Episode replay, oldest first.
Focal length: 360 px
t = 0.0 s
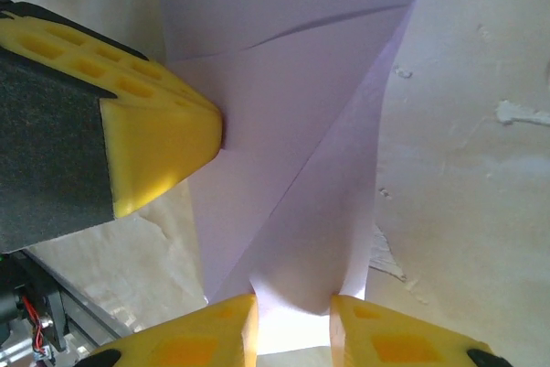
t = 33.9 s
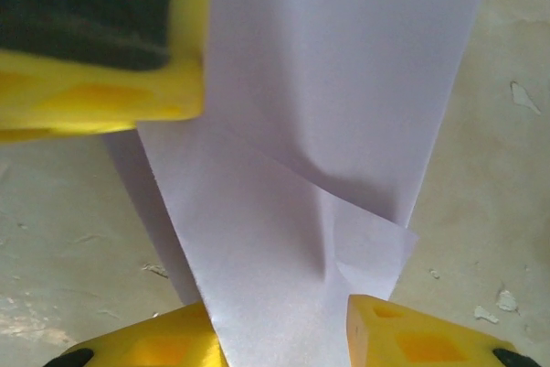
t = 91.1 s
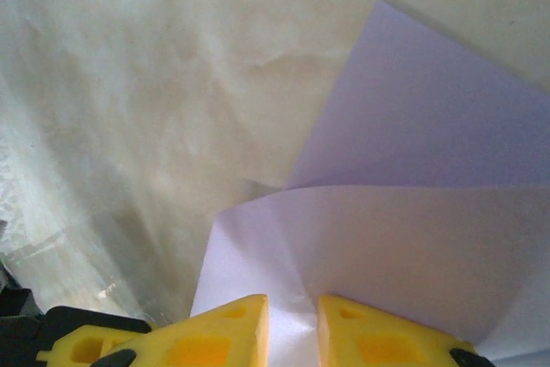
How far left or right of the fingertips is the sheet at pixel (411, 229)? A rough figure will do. right: 2 centimetres
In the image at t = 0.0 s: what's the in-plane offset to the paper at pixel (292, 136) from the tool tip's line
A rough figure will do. left: 0 centimetres, up: 4 centimetres
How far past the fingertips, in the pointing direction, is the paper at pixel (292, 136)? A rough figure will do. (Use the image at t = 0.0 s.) roughly 3 centimetres
